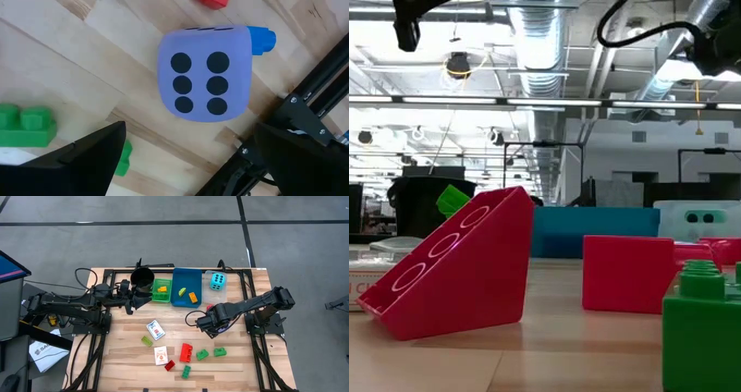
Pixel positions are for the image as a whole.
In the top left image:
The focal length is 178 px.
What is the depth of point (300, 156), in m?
0.073
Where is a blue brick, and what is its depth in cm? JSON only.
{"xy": [262, 39], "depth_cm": 20.7}
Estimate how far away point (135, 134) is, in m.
0.250
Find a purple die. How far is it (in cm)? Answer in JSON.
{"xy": [204, 73], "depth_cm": 14.2}
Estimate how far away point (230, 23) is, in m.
0.222
